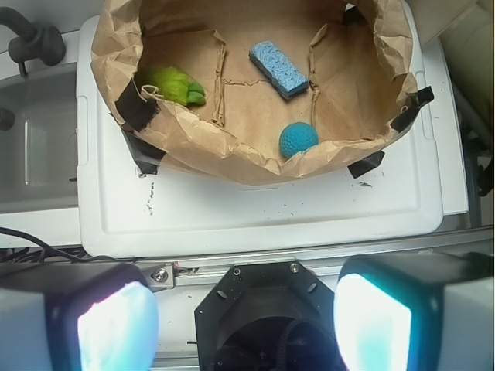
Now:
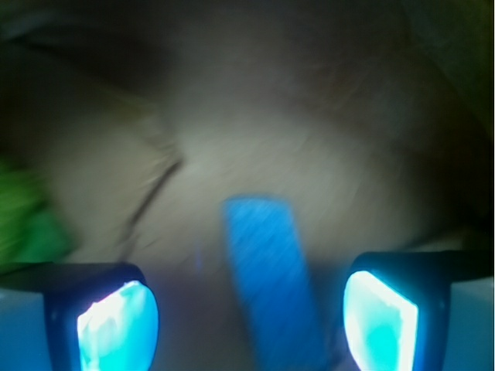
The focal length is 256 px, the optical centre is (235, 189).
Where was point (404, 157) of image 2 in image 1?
[303, 17]
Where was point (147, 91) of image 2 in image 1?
[205, 34]
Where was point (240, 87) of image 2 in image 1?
[236, 20]
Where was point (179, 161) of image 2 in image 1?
[227, 52]
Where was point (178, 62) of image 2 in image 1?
[211, 21]
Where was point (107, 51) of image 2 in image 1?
[185, 27]
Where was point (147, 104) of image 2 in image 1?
[207, 38]
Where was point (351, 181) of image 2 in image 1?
[289, 33]
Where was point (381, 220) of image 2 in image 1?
[306, 41]
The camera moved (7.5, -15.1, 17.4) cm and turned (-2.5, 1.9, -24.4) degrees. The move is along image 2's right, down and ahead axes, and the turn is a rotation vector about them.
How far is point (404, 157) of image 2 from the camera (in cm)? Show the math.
Same point in image 1: (303, 17)
Lens distortion: too large to triangulate
Depth by eye ≈ 10.9 cm
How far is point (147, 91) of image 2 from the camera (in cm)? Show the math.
Same point in image 1: (205, 34)
Lens distortion: small
Corrected for the turn = (205, 34) rotated by (2.5, -1.9, 24.4) degrees = (267, 18)
Parallax in x = 267 − 147 = 120 px
Pixels from centre = 267 − 235 = 32 px
Depth = (focal length × move right − pixels from centre × move ahead) ÷ parallax = (256 × 7.5 − 32 × 17.4) ÷ 120 = (1920 − 556.8) ÷ 120 = 1363.2 ÷ 120 = 11.4 cm
